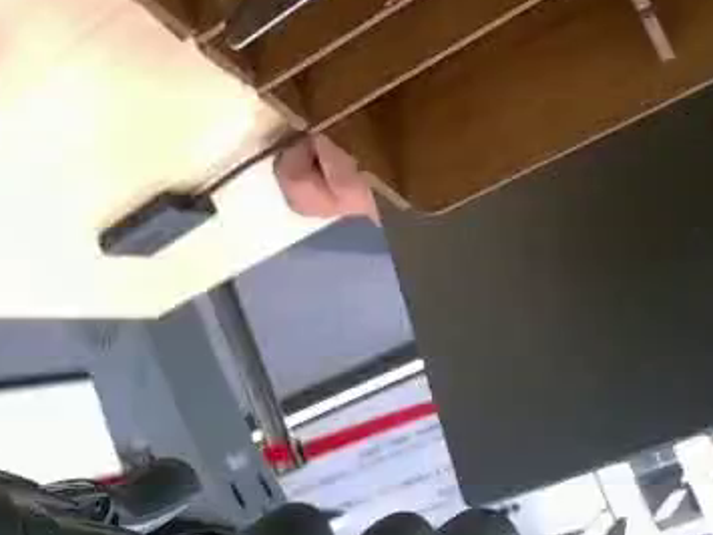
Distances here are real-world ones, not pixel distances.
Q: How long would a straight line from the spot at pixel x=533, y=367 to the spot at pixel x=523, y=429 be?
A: 2.7 centimeters.
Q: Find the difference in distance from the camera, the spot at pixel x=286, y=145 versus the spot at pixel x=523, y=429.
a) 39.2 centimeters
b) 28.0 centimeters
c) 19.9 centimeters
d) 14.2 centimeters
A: c)
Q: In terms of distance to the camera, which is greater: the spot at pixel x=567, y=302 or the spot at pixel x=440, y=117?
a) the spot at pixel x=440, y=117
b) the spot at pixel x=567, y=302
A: b)
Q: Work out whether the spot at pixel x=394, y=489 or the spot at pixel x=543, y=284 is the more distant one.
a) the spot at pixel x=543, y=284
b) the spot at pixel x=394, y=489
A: b)
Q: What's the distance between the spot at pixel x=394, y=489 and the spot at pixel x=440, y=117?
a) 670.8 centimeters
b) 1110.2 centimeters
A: a)
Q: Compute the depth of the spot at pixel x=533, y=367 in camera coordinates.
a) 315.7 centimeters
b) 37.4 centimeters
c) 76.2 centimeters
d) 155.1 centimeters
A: b)
